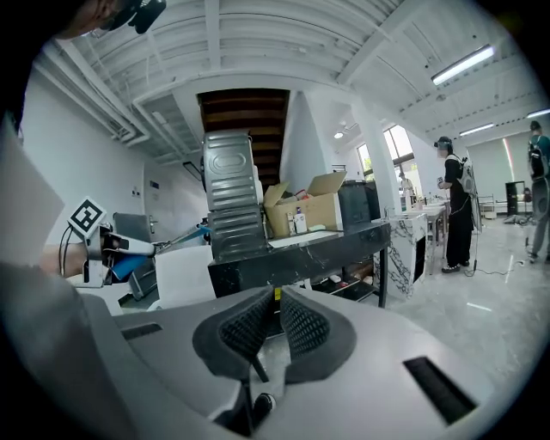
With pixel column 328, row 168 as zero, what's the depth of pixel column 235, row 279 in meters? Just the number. -0.95
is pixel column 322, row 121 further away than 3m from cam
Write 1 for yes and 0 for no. 0
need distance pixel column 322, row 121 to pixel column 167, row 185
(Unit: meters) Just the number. 3.59
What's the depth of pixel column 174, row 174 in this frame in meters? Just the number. 3.04
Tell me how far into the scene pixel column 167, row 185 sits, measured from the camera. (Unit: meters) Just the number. 2.65
